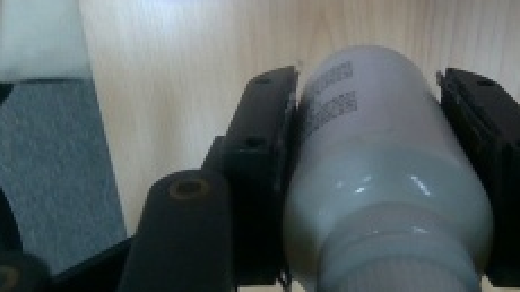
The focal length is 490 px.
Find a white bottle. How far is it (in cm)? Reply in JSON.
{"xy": [390, 222], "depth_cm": 6.5}
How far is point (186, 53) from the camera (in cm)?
26.4
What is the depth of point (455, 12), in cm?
26.4
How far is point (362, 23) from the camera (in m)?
0.263
